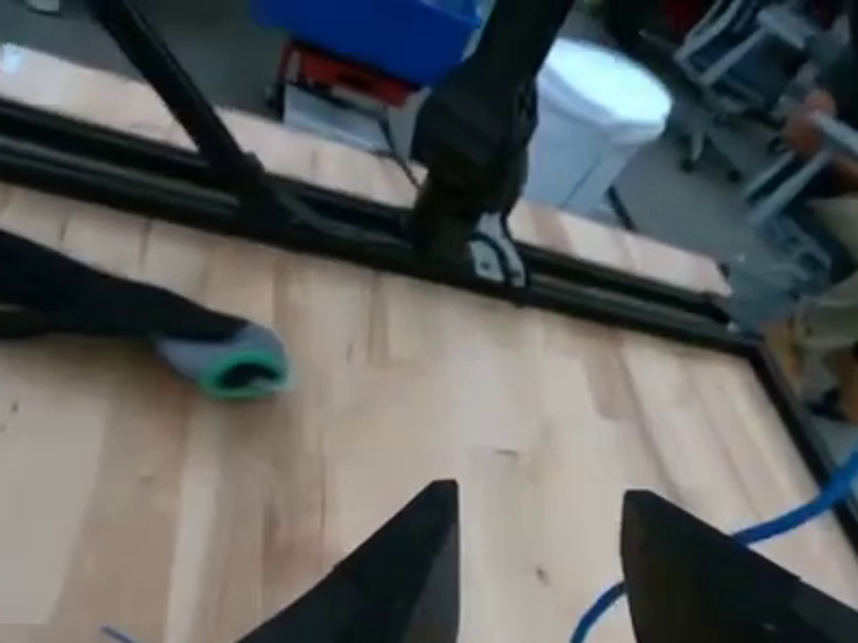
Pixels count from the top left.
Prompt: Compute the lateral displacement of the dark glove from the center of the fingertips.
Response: Left 25.2 cm

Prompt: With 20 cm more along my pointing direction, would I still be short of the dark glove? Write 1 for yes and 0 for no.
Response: 1

